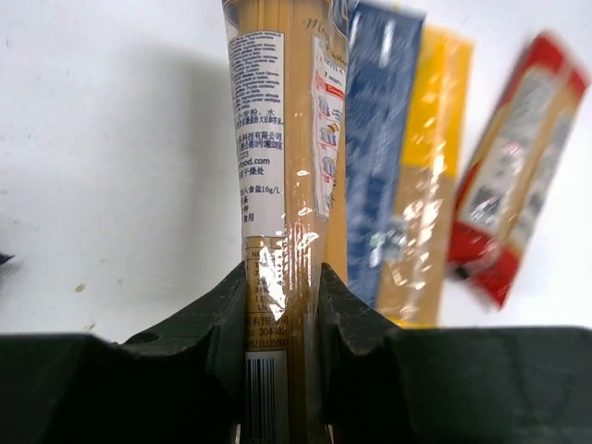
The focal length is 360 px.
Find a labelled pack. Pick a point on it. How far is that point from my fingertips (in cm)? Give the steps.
Where the fingertips would meet: at (284, 266), depth ≈ 14.9 cm
Labelled pack: at (502, 193), depth ≈ 33.2 cm
Ahead = object depth − fingertip depth = 33.2 − 14.9 = 18.3 cm
Right of the fingertips ≈ 19.5 cm
Down from the fingertips ≈ -4.7 cm
Distance = √(ahead² + right² + down²) = √(18.3² + 19.5² + (-4.7)²) = 27.2 cm
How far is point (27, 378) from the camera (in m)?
0.031
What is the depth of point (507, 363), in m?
0.031
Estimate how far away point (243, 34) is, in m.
0.132
